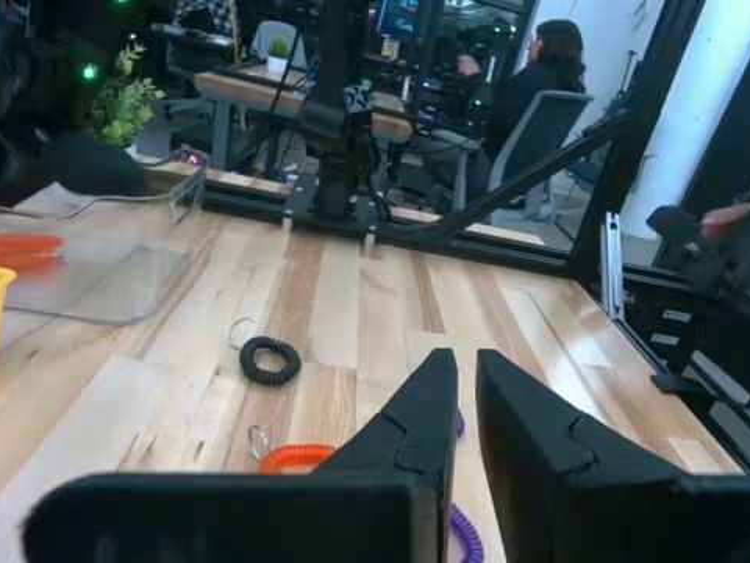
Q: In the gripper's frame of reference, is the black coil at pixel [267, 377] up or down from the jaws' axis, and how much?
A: Down 5.1in.
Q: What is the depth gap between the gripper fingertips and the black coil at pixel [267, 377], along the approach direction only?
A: 8.8in.
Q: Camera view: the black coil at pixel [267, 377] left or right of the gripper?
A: Left.
